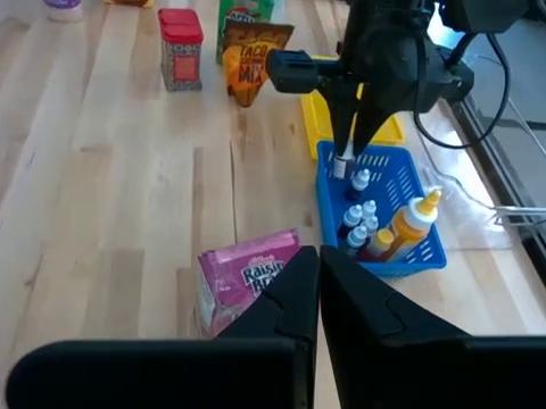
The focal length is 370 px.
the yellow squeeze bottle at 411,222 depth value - 326 mm
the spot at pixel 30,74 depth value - 466 mm
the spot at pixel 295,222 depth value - 411 mm
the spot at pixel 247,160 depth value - 450 mm
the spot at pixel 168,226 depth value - 382 mm
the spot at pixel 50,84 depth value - 463 mm
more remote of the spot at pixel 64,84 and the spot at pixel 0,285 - the spot at pixel 64,84
